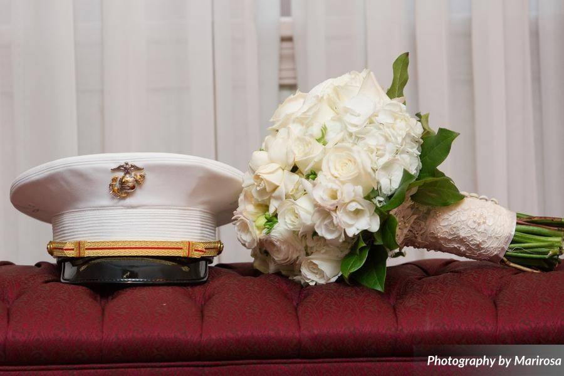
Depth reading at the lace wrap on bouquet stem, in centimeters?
Approx. 106.4cm.

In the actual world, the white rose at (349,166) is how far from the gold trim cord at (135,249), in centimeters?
Approx. 26.3cm.

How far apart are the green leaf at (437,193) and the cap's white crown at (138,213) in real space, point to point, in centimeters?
Approx. 34.0cm.

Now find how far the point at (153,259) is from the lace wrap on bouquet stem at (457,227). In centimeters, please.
Approx. 34.6cm.

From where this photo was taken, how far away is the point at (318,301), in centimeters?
Approx. 95.9cm.

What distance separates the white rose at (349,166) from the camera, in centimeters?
Approx. 96.9cm.

